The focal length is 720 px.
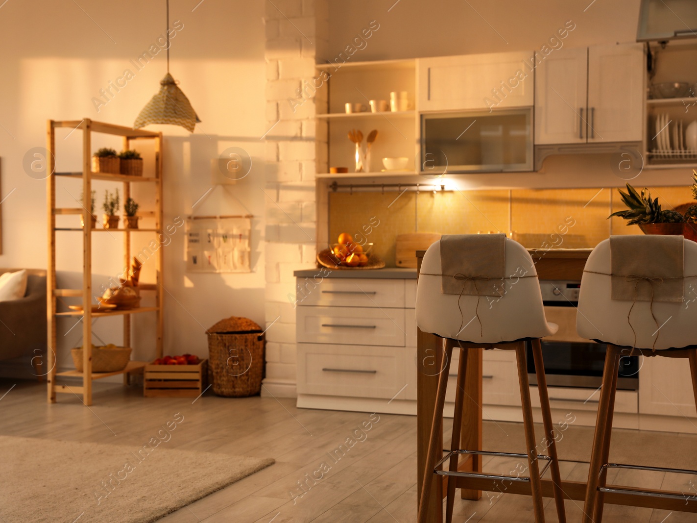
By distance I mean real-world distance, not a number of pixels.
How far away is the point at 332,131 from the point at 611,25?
6.19 feet

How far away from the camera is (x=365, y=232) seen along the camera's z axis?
4.95m

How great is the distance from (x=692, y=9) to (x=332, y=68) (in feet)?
7.08

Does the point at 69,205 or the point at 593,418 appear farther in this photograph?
the point at 69,205

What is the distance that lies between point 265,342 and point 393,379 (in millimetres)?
1081

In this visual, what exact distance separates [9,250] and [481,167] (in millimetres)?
3774

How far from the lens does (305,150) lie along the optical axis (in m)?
4.78

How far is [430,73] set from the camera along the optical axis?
4508mm

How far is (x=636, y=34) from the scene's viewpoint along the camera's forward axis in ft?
14.2

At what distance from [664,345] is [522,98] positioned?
8.52 feet

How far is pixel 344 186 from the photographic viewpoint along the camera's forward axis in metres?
5.00

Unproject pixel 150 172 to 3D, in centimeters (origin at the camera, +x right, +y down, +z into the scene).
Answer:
(-148, -67, 538)

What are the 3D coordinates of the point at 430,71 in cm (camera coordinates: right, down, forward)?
(51, -118, 451)

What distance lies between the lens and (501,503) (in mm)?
2800

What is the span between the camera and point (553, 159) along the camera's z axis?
180 inches

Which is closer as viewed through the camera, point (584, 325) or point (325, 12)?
point (584, 325)

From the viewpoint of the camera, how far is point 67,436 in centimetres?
378

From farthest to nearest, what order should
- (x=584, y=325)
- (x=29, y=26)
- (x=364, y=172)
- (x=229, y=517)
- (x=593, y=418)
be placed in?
(x=29, y=26) → (x=364, y=172) → (x=593, y=418) → (x=229, y=517) → (x=584, y=325)

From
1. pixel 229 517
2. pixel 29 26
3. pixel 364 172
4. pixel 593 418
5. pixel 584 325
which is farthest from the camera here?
pixel 29 26

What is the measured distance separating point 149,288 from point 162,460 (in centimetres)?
222

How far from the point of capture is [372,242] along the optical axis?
4927 mm

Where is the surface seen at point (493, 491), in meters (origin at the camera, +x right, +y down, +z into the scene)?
(0.49, 0.77, 2.45)

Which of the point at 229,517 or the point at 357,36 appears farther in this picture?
the point at 357,36
